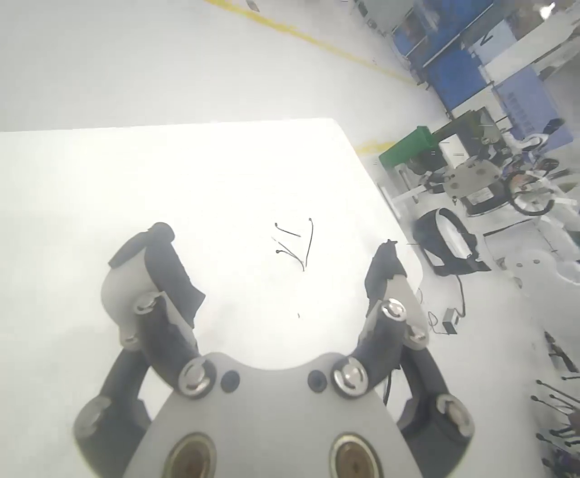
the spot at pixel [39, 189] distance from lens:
22 cm
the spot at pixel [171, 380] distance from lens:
6 cm
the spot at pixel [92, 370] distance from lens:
20 cm
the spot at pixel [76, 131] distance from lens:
26 cm
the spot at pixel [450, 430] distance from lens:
6 cm
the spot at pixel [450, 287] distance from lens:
223 cm
